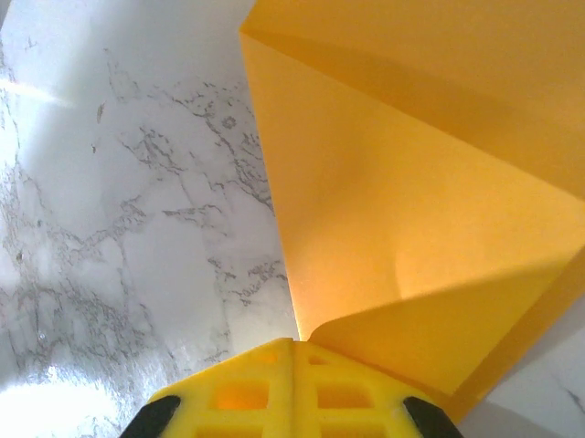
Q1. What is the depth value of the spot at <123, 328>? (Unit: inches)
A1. about 5.5 in

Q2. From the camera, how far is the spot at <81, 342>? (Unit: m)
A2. about 0.159 m

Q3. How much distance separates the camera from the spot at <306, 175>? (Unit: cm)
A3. about 9.4 cm

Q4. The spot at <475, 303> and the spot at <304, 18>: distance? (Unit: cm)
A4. about 8.0 cm

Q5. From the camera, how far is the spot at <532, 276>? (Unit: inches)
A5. about 2.6 in

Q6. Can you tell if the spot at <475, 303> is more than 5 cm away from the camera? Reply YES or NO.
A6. YES

